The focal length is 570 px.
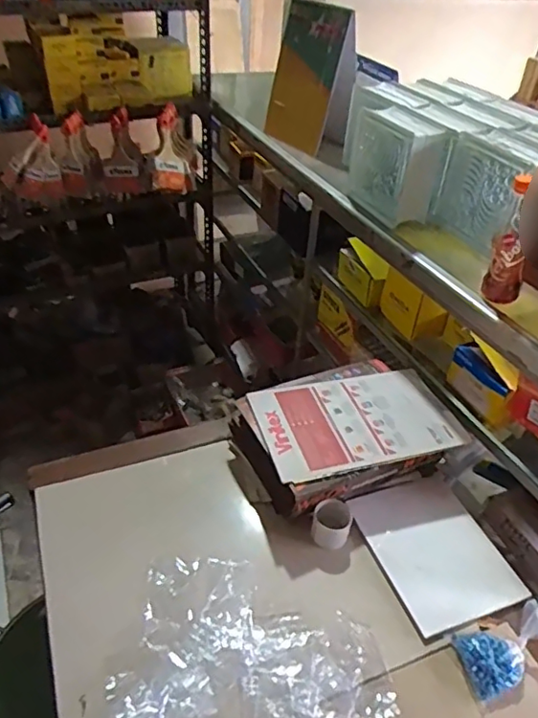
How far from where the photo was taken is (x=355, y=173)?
122.5 cm

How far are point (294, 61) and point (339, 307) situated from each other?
63.5 cm

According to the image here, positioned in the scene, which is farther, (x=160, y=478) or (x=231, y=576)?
(x=160, y=478)

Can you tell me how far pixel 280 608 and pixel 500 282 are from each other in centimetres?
61.1

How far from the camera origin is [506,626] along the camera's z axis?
33.12 inches

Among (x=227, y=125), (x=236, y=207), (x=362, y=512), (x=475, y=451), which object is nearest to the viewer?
(x=362, y=512)

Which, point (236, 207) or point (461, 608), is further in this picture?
point (236, 207)

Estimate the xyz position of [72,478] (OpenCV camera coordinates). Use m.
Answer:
(-0.354, 0.214, 1.018)

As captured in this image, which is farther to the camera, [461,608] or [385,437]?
[385,437]

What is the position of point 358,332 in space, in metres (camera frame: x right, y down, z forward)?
(0.231, -0.068, 1.458)

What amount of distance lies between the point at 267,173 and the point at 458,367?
877 millimetres

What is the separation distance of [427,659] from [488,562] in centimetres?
20.9

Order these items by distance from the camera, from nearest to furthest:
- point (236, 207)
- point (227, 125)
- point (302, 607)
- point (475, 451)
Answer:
point (302, 607), point (475, 451), point (227, 125), point (236, 207)

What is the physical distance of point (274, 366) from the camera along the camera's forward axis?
186.9cm

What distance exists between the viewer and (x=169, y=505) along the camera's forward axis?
101.2 centimetres

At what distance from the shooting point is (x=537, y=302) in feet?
3.629

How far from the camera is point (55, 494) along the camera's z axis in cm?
99.4

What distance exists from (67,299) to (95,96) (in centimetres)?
86.4

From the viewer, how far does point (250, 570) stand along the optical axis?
880 mm

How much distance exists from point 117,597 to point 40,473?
0.293 metres

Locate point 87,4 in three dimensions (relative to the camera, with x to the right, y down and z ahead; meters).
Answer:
(-0.483, -0.945, 1.494)

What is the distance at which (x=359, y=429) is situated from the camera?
0.991m

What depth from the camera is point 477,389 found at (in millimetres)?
1074
